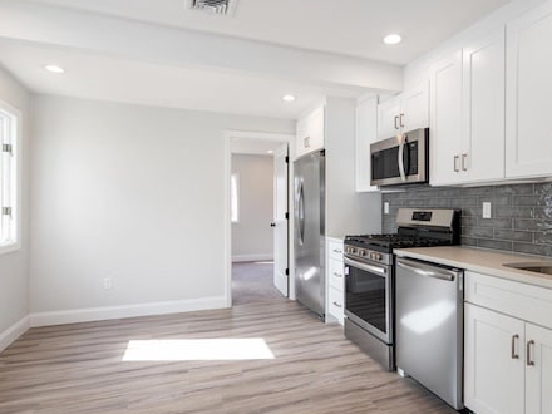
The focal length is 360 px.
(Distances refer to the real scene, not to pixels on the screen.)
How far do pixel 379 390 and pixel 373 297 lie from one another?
2.19ft

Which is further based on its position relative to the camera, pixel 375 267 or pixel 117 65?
pixel 117 65

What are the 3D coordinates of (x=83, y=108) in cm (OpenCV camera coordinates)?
(-202, -105, 421)

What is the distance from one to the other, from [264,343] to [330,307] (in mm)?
830

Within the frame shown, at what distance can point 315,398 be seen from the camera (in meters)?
2.29

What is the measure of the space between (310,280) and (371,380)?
1.74 meters

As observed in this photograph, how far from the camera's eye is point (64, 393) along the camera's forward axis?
257 centimetres

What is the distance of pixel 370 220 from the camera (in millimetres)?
3927

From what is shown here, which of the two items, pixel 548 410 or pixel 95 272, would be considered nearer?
pixel 548 410

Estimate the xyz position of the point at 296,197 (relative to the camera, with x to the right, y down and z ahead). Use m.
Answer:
(0.29, -0.11, 4.64)

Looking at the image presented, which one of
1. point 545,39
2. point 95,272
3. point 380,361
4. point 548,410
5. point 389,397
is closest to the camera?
point 548,410

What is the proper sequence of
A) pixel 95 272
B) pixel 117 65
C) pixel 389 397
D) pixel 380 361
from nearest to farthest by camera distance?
1. pixel 389 397
2. pixel 380 361
3. pixel 117 65
4. pixel 95 272

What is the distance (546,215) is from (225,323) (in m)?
3.12

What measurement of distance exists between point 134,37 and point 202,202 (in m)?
2.29

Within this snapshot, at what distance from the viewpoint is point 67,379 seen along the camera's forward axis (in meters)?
2.78

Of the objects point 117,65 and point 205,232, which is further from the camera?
point 205,232

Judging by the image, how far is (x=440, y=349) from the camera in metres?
2.04

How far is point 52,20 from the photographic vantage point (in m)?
2.37

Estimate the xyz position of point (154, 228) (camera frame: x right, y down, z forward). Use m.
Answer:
(-1.36, 0.26, 4.42)

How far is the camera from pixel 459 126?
2.38 metres

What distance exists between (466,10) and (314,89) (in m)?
1.65

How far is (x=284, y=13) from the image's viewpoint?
2.29 meters

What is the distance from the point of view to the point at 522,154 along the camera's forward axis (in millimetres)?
1914
